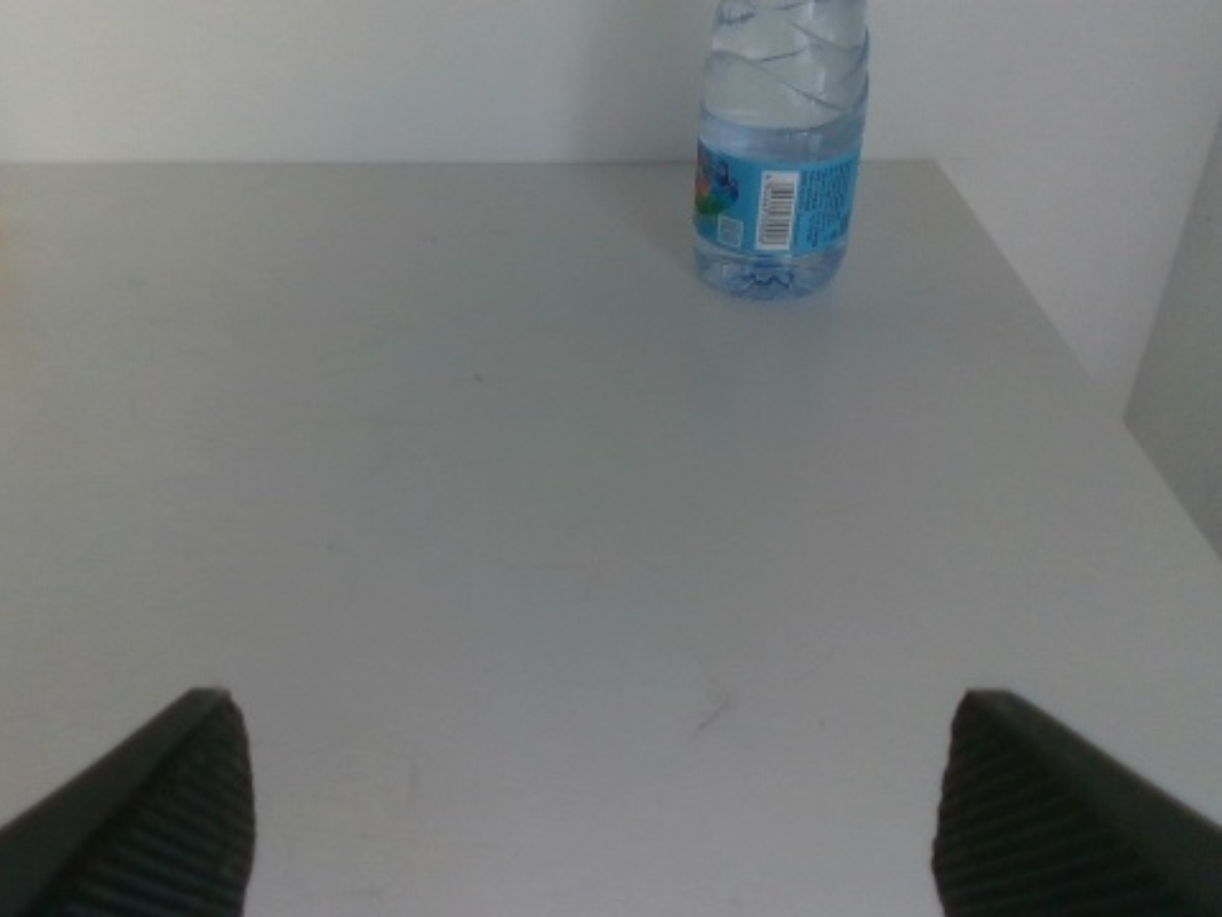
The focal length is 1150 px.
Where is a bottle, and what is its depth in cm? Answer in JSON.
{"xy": [785, 67], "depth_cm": 42.7}
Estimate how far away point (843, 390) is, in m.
0.44
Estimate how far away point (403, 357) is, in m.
0.46
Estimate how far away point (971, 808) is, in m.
0.11
